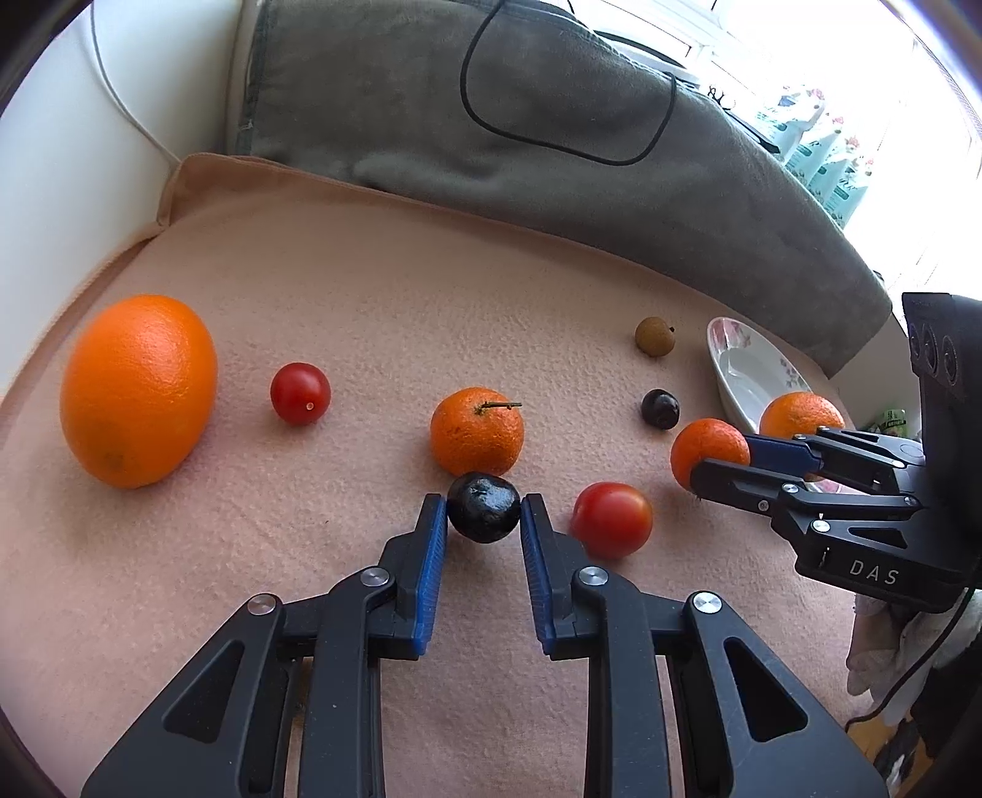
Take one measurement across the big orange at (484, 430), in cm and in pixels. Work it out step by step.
True size ≈ 3.5 cm
Endpoints: (430, 432), (523, 430)
Apparent size = √((523 − 430)² + (432 − 430)²) = 93 px
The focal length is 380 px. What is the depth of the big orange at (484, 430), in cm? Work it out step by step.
Distance from the camera = focal length × true size / apparent size = 380 × 3.5 / 93 = 14.3 cm
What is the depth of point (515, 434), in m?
0.141
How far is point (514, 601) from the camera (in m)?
0.120
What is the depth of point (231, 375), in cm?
14.0
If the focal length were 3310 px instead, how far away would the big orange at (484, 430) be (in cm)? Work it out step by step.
Distance from the camera = focal length × true size / apparent size = 3310 × 3.5 / 93 = 124.6 cm
